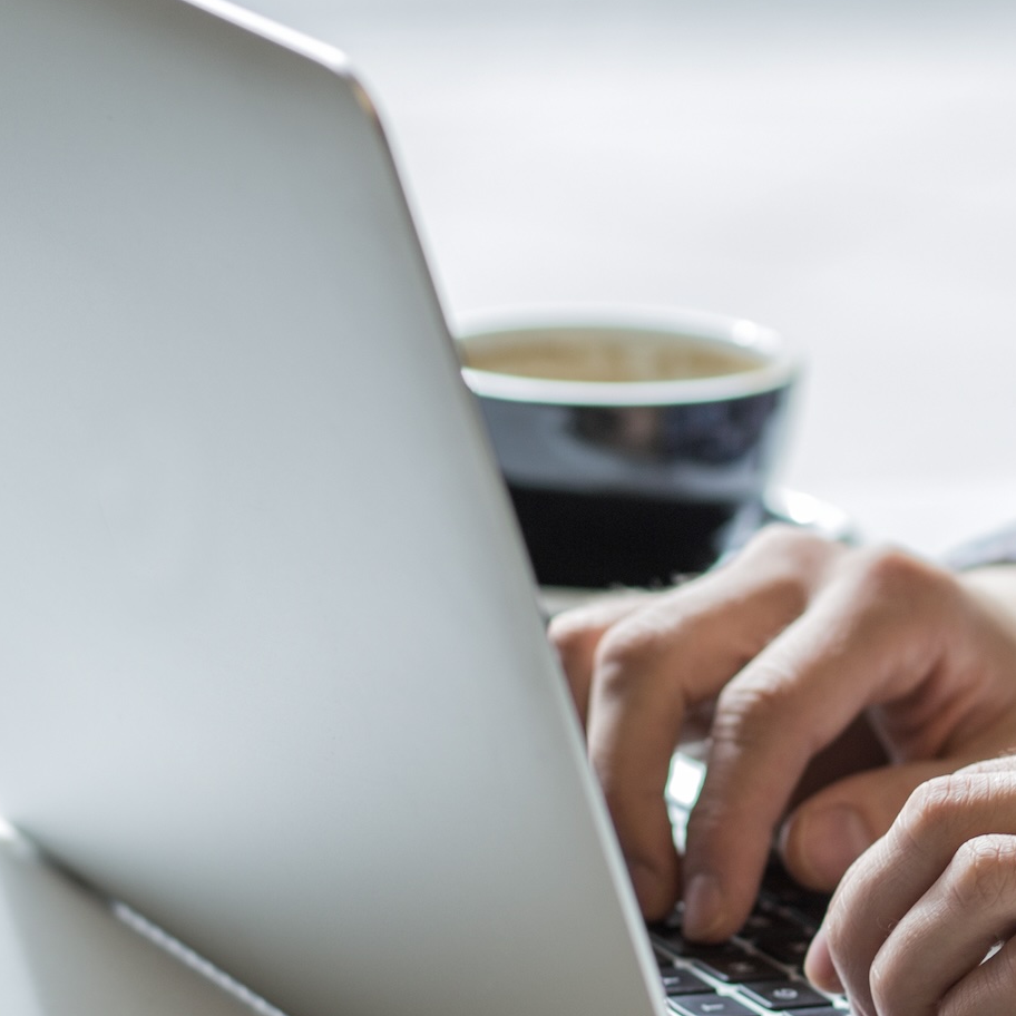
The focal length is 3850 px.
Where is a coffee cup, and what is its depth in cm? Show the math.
Location: (629, 436)
Edge pixels: (462, 377), (801, 517)
Size in the image = sqrt((801 - 462)^2 + (517 - 377)^2) = 367 px
Real size ≈ 10.9 cm
Distance = focal length * real size / size in the image = 3850 * 10.9 / 367 = 114.3 cm
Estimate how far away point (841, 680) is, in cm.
92.2
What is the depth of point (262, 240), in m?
0.676
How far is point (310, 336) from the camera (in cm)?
67.6
